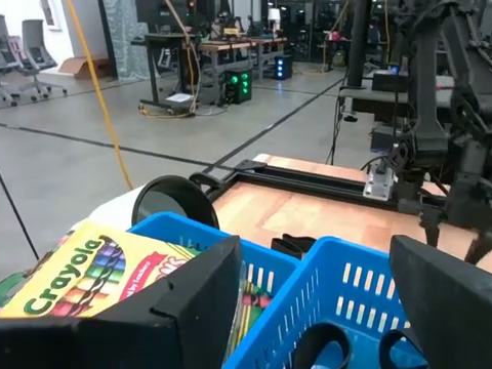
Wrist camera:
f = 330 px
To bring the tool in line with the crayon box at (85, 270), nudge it left.
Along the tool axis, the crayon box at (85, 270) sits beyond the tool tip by 4.7 centimetres.
